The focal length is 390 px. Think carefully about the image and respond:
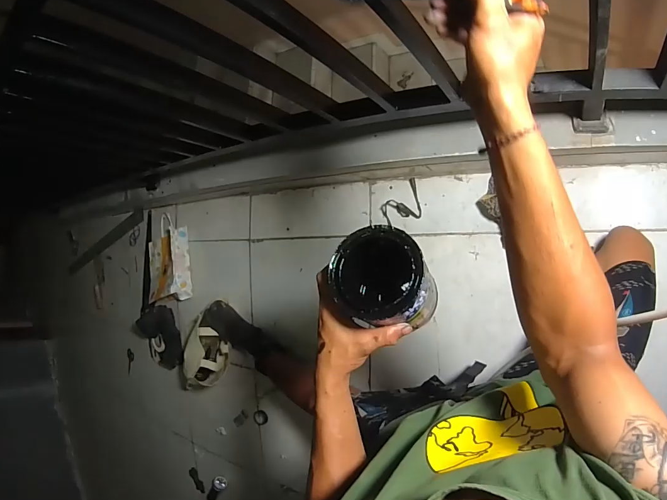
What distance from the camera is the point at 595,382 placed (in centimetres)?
22.2

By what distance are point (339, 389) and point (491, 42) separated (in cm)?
37.4

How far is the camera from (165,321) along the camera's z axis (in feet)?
4.524

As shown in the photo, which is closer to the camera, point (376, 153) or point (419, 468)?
point (419, 468)

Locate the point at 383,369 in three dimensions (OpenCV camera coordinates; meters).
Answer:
(0.119, 0.291, 0.905)

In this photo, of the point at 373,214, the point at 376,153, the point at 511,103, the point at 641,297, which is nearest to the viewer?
the point at 511,103

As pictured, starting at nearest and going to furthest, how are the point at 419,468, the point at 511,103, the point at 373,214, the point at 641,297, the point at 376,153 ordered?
the point at 511,103
the point at 419,468
the point at 641,297
the point at 376,153
the point at 373,214

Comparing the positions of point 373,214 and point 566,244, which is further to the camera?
point 373,214

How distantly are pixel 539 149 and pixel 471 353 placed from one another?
0.639 meters

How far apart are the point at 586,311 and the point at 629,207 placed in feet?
1.741

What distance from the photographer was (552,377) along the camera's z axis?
0.920 ft

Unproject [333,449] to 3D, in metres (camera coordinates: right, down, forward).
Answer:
(-0.004, 0.225, 0.398)

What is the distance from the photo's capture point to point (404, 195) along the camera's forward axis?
86.7 cm

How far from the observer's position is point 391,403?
64.7 cm

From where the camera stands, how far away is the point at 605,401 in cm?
20.3

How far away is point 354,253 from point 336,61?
248 millimetres

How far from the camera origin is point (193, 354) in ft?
3.599

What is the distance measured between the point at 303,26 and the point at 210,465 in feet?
4.992

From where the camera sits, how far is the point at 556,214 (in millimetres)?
249

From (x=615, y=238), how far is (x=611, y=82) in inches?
10.86

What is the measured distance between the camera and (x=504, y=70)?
0.229 m

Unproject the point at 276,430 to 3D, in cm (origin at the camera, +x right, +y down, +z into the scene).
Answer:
(-18.4, 56.1, 111.0)

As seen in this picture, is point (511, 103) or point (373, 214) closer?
point (511, 103)
